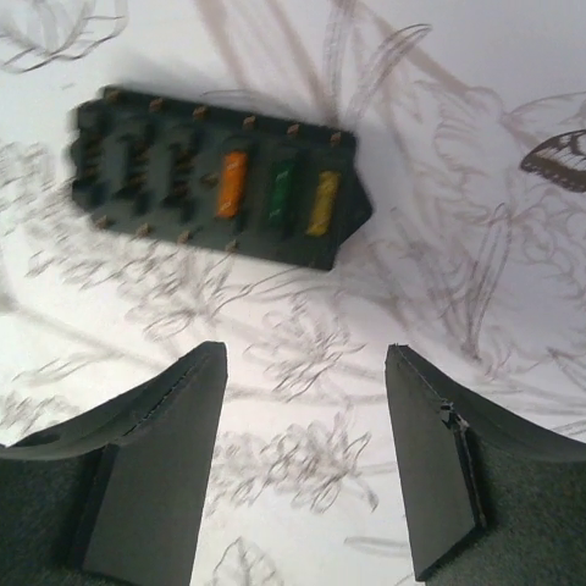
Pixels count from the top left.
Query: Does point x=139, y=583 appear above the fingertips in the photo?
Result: Nope
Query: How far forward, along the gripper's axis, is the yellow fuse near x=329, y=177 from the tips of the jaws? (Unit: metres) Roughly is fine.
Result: 0.04 m
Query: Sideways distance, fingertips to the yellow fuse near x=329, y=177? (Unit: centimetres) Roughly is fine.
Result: 1 cm right
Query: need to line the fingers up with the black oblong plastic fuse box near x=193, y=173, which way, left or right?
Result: Left
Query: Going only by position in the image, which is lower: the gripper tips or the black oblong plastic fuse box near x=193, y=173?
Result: The gripper tips
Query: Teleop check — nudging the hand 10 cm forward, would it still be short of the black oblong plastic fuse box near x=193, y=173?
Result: Nope
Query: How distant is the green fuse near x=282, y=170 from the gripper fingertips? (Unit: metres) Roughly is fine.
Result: 0.06 m
